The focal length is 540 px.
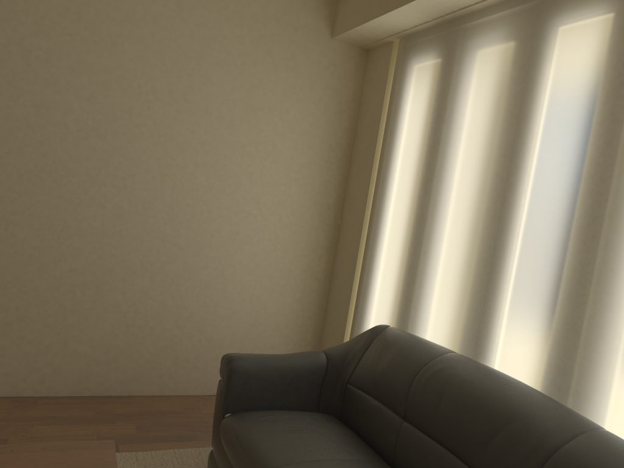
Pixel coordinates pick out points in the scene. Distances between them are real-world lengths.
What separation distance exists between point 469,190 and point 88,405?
102 inches

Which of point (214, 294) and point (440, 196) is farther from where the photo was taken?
point (214, 294)

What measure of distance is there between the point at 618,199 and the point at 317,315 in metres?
2.45

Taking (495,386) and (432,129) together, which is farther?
(432,129)

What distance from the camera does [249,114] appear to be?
12.0 ft

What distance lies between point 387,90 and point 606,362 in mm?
2282

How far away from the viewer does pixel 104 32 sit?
3.23 metres

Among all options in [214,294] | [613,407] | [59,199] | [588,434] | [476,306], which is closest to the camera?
[588,434]

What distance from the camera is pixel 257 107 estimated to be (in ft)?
12.0

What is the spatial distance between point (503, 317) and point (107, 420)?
231cm

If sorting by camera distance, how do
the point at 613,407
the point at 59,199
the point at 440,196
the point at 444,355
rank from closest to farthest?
the point at 613,407, the point at 444,355, the point at 440,196, the point at 59,199

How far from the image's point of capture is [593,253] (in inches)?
80.7

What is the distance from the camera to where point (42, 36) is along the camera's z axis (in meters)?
3.10

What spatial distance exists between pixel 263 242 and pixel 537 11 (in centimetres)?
220

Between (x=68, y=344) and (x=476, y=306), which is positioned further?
(x=68, y=344)

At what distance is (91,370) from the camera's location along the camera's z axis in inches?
136

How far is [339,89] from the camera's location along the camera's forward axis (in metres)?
3.88

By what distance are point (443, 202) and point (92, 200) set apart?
2.10 meters

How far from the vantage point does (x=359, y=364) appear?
2735mm

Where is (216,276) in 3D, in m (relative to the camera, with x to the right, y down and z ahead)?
(-0.65, 0.29, 3.70)

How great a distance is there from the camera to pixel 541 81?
7.80 ft

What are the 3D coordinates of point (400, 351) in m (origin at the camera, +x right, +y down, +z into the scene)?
(0.41, 0.55, 2.51)

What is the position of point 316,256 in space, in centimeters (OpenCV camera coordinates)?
(3, 17, 398)
